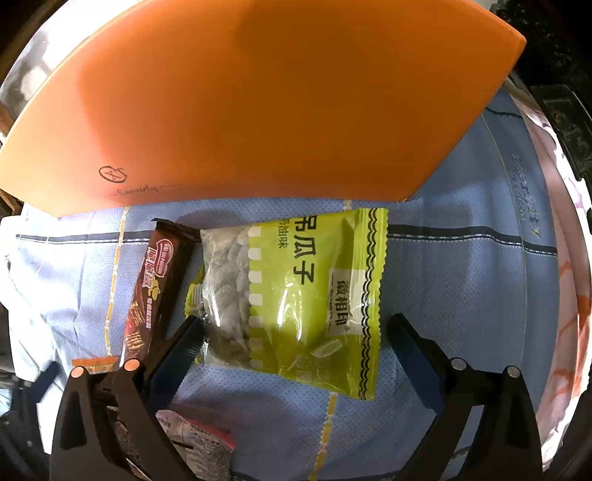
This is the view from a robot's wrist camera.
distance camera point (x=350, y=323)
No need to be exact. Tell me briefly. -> Around 93 mm.
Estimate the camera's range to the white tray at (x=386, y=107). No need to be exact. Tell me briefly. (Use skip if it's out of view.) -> skip
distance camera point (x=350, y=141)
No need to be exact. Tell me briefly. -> Close to 76 mm.
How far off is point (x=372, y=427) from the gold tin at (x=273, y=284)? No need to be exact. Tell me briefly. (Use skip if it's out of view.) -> skip
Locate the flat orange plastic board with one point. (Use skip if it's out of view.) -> (x=278, y=104)
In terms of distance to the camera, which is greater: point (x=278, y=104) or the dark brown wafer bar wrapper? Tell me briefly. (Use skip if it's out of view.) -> The farther one is the dark brown wafer bar wrapper.
